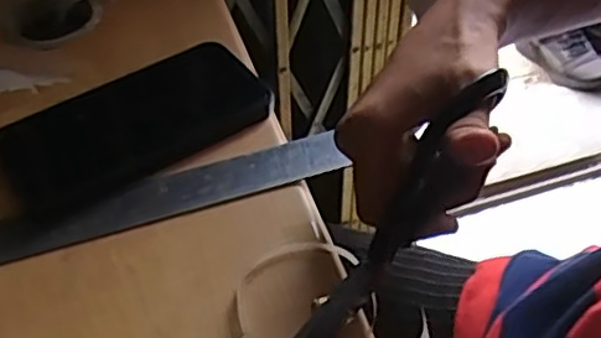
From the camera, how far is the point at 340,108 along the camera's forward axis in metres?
1.022

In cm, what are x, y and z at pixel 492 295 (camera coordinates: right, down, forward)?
(13.8, 9.1, 51.0)

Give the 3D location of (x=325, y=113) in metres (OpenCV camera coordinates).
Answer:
(0.036, -0.081, 1.031)

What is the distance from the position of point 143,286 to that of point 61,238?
5.7 cm

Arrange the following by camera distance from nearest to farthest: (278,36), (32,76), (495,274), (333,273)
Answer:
(333,273) < (32,76) < (495,274) < (278,36)

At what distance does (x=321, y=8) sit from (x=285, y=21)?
50 mm

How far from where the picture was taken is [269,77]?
0.914 m

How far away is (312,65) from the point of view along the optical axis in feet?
3.165

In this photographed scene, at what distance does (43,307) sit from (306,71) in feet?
2.237

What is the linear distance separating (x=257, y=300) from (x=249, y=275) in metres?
0.015

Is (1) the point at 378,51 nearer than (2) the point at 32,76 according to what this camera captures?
No

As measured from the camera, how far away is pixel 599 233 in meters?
1.324

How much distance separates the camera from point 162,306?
333 millimetres

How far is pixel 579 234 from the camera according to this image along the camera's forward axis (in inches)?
52.47

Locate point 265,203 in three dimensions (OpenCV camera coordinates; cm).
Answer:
(-1.9, 1.9, 37.9)

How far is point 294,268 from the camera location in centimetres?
34.9

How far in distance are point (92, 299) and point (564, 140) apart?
136.7 cm

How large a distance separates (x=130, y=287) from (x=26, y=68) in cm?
19.2

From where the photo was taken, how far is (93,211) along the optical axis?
373 millimetres

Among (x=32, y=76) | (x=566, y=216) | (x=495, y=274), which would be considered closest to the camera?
(x=32, y=76)

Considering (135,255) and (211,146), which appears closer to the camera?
(135,255)

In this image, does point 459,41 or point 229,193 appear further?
point 229,193

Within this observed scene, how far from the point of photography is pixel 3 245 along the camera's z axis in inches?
14.13
